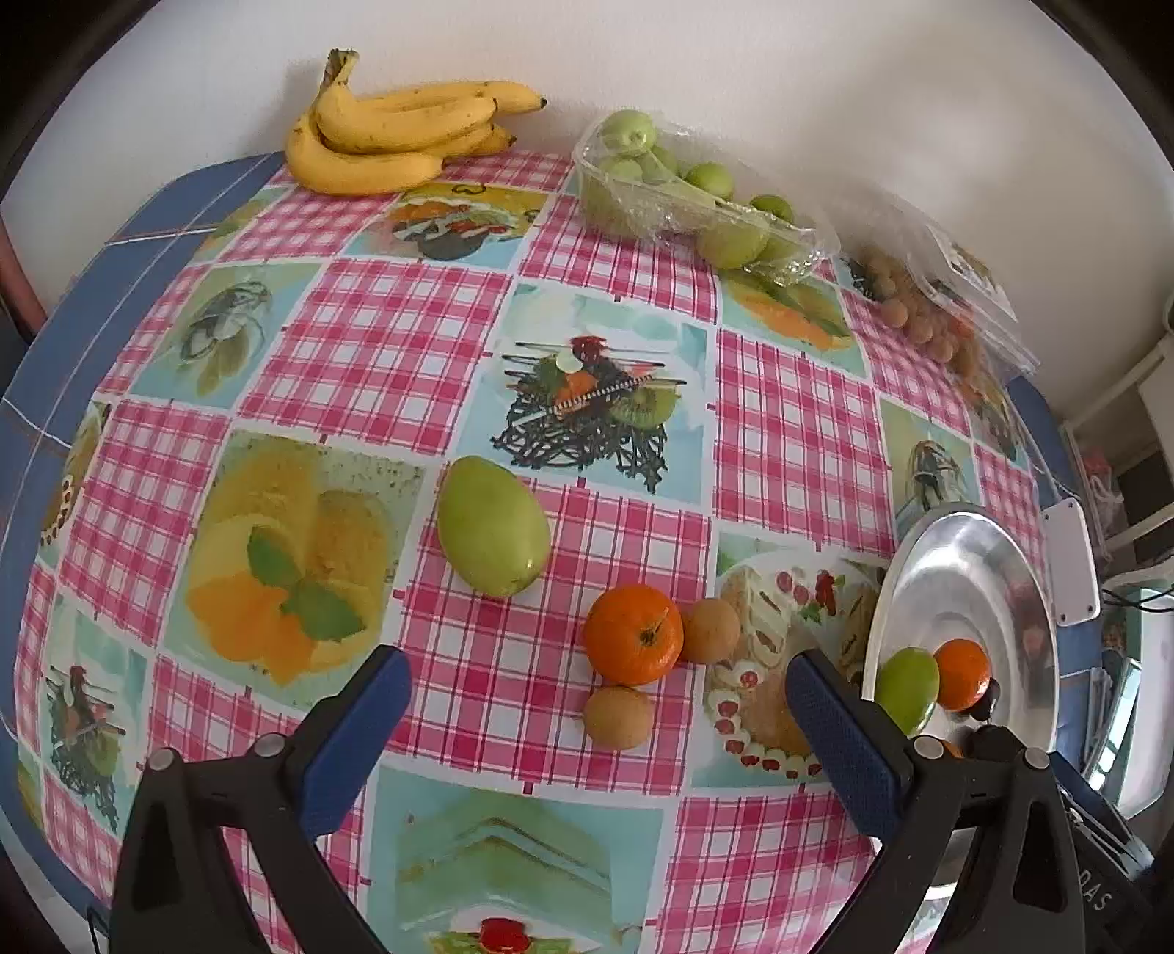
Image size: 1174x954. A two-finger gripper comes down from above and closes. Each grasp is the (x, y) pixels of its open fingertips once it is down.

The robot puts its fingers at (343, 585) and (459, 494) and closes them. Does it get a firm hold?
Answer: No

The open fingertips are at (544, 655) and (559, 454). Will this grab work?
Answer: No

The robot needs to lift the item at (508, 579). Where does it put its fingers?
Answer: [[424, 580], [547, 494]]

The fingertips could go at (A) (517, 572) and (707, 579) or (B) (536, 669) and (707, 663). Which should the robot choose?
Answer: B

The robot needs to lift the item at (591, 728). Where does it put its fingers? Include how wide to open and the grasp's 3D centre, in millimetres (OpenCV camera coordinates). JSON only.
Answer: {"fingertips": [[550, 670], [695, 665]], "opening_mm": 58, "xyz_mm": [12, 59, 167]}

